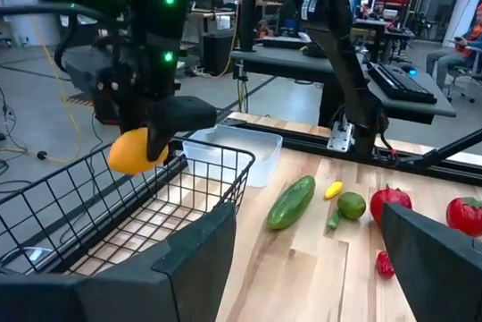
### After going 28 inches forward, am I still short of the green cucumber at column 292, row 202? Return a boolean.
False

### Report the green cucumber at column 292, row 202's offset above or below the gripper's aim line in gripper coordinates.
Down 6.9 inches

